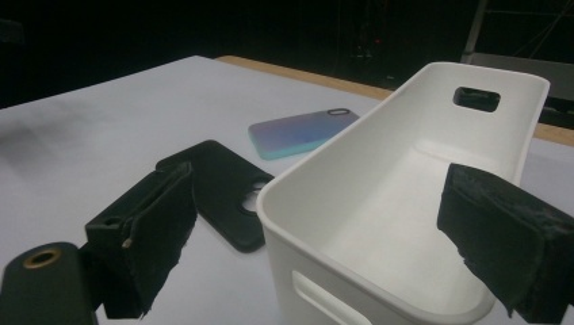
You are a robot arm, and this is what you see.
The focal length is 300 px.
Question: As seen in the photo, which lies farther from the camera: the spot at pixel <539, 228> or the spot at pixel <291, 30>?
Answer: the spot at pixel <291, 30>

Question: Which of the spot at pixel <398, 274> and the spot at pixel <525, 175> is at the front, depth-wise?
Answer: the spot at pixel <398, 274>

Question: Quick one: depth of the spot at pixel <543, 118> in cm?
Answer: 162.3 cm

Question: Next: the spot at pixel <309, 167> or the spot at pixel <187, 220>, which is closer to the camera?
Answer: the spot at pixel <187, 220>

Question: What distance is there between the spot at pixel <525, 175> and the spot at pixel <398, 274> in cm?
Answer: 19.8 cm

